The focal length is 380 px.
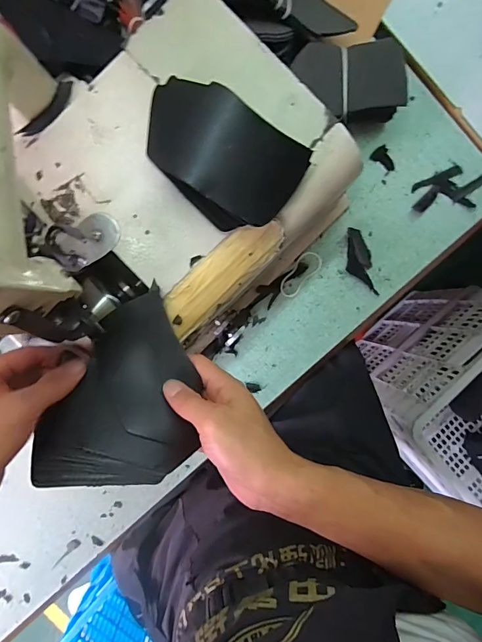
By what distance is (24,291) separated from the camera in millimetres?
218

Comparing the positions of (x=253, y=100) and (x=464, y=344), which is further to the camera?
(x=464, y=344)

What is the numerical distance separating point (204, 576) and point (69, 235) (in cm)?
34.2

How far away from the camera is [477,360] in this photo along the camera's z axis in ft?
2.277

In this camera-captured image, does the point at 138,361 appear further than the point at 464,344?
No

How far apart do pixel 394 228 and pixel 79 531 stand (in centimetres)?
55.5

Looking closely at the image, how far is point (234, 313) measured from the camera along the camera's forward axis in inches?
17.37

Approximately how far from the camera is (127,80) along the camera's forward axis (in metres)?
0.337

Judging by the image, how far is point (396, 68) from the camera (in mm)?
414

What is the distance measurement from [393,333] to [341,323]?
2.184 feet

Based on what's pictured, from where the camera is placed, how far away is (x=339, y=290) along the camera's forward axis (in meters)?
0.488

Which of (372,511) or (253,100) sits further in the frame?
(253,100)

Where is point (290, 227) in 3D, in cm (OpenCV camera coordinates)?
(4.5, -8.6, 35.2)

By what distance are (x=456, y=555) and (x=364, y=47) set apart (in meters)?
0.488

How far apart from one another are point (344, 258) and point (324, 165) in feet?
0.544

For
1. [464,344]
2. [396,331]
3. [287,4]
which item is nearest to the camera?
[287,4]

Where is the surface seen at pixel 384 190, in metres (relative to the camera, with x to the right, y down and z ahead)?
(0.180, -0.164, 0.482)

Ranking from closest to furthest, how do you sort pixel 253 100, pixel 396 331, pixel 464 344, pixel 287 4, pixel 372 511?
pixel 372 511, pixel 253 100, pixel 287 4, pixel 464 344, pixel 396 331

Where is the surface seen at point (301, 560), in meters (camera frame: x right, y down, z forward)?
(0.054, 0.213, 0.341)

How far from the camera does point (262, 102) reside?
33.8cm

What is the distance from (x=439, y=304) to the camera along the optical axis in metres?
1.006

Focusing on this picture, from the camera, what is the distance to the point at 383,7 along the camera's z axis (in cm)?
46.1

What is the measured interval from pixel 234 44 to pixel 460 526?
1.395ft
